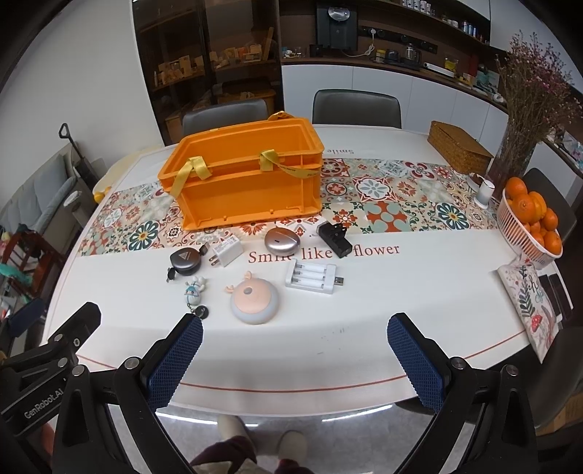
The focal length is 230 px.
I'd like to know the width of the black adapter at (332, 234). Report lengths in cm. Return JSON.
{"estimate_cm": 4.2}

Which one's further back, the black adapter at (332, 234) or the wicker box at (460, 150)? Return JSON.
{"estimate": "wicker box"}

